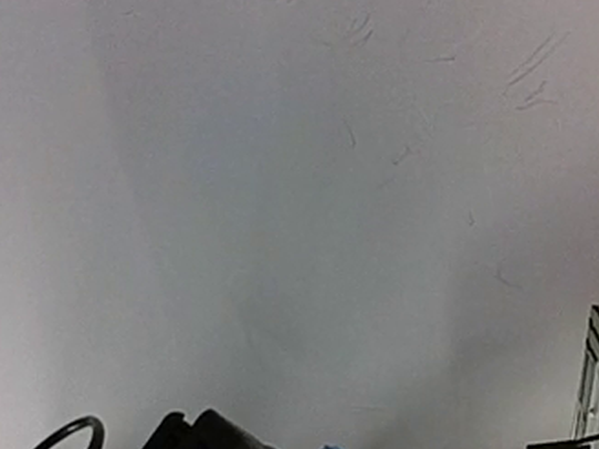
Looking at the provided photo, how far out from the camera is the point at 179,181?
0.576m

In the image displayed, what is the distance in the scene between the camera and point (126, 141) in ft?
1.844

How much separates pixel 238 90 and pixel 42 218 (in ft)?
0.804

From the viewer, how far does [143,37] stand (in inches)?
20.33

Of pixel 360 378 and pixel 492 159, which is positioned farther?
pixel 360 378

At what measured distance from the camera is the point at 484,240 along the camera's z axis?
577 millimetres

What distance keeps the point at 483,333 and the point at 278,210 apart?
24.7 cm

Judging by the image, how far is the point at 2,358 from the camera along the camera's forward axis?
27.61 inches

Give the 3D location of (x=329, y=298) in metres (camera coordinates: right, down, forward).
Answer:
(0.030, 0.073, 0.621)

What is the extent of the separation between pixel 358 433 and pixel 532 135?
39.5 cm

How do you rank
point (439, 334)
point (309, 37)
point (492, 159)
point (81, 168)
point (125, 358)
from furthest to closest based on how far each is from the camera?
point (125, 358) > point (439, 334) > point (81, 168) > point (492, 159) > point (309, 37)

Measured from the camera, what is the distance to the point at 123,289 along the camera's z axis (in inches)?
25.09

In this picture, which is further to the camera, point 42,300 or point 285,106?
point 42,300

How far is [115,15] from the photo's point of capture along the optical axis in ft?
1.670

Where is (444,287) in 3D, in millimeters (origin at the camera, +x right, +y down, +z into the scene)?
(142, 62, 605)

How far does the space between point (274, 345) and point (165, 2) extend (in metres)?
0.360

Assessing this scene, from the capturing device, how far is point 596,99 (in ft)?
1.645

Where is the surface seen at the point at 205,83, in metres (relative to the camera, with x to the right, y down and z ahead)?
(-0.082, -0.122, 0.531)

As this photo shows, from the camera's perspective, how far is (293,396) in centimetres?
68.6

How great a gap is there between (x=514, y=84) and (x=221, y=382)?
0.438 meters

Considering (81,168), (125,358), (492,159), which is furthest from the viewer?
(125,358)

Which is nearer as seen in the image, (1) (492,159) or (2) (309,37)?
(2) (309,37)
